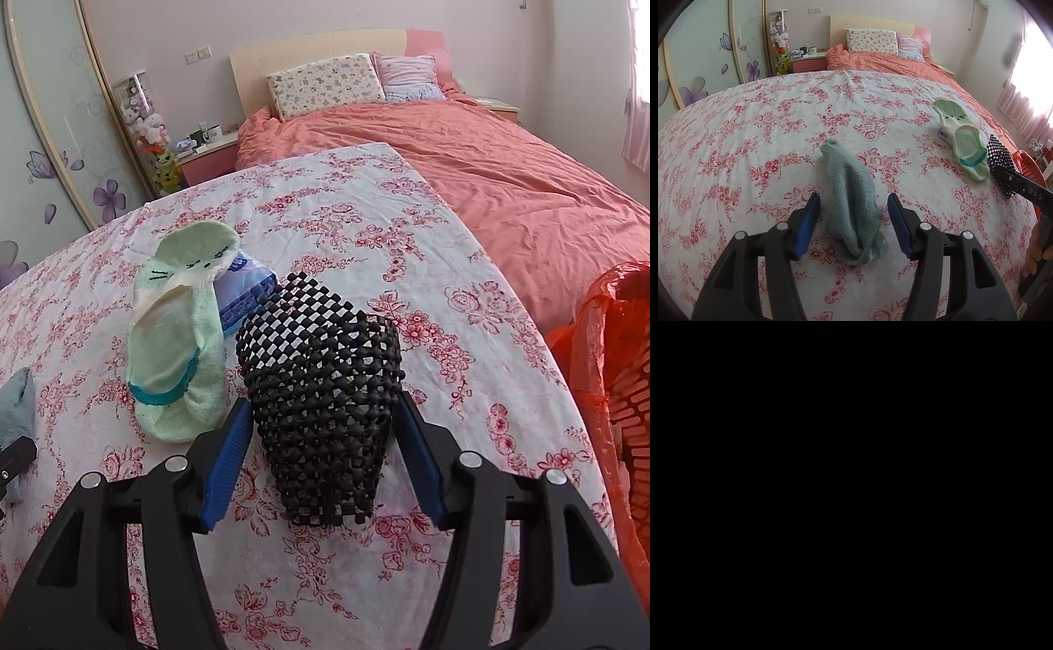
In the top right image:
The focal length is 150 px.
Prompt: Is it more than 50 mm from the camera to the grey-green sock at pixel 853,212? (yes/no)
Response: yes

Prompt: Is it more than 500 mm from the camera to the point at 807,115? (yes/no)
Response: no

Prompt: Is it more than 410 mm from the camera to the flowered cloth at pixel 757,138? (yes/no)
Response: no

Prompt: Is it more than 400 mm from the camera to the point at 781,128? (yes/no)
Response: no

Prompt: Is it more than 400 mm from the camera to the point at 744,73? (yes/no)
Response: yes

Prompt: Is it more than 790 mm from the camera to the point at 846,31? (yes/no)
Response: yes

